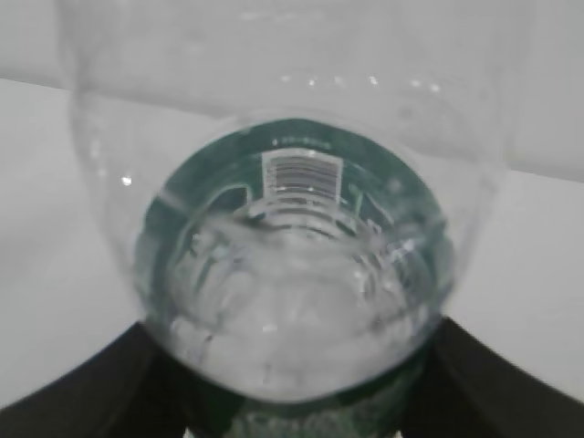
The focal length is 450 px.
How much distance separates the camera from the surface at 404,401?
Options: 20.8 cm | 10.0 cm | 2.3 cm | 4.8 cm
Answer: 10.0 cm
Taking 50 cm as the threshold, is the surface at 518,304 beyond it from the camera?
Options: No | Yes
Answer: No
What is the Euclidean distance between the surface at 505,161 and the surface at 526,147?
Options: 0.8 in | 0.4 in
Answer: 0.8 in
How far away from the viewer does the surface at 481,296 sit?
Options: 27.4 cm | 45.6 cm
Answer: 27.4 cm
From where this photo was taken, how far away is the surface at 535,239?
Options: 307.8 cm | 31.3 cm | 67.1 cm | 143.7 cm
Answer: 31.3 cm
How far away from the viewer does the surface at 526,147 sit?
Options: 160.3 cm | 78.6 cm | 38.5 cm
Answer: 38.5 cm
